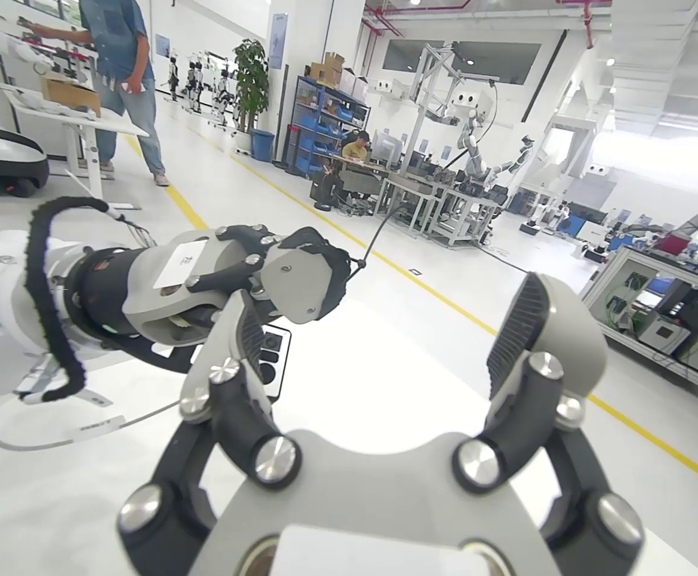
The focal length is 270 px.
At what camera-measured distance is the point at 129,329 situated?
180 mm

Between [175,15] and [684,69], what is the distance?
28.231 feet

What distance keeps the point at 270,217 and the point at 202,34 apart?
5.46 m

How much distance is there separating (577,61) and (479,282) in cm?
468.8

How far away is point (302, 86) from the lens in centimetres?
439.4

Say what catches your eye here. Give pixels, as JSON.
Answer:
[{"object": "tie", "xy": [379, 230]}]

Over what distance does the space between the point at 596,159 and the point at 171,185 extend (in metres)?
7.40

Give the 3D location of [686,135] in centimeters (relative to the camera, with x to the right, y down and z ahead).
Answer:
(590.1, -265.8, 380.2)

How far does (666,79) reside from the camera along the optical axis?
10.366 feet

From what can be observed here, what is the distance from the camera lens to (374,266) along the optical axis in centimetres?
258.9

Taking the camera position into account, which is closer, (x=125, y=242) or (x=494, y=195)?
(x=125, y=242)

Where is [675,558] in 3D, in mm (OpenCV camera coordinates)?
(475, 393, 347)

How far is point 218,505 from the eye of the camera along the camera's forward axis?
1.028 feet

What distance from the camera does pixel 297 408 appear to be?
42.3 cm

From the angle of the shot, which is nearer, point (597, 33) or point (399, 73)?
point (597, 33)

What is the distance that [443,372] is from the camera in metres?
0.57

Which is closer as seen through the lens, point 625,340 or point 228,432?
point 228,432

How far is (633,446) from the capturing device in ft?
4.59
